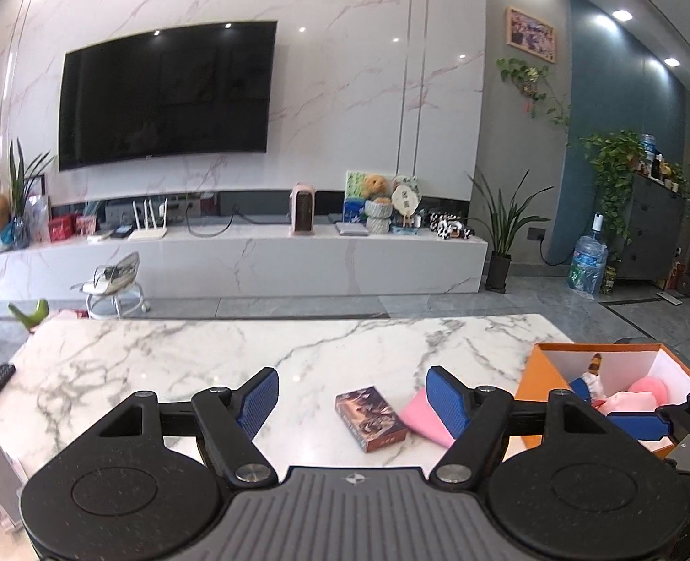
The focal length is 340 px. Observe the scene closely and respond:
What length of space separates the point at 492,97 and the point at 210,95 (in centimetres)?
163.7

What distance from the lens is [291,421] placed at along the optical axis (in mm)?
413

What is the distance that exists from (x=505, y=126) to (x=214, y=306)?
201.7cm

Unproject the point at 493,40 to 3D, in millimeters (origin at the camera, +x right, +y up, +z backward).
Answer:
(921, 1538, -1622)

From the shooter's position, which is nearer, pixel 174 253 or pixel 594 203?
pixel 174 253

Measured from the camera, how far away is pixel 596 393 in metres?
0.357

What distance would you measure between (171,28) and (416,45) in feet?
4.351

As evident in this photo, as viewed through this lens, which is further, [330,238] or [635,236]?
[635,236]

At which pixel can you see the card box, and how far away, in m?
[370, 418], 0.394 m

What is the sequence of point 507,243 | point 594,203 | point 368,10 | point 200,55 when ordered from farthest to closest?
point 594,203 → point 507,243 → point 368,10 → point 200,55

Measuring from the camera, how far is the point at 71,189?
1.493 m

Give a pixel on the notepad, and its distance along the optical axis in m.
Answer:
(422, 422), 0.398 m

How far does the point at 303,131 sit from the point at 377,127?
404 mm

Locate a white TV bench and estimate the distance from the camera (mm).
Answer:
(243, 266), 1610 mm

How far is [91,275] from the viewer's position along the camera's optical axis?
1454 mm

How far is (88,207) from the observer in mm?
1566

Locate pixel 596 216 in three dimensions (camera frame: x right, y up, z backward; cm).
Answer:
(178.4, 47.7, -192.2)

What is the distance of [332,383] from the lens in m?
0.493

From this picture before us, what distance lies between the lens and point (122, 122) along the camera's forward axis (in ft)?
4.436

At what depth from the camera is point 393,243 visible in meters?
1.705

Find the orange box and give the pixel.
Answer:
[541,376]
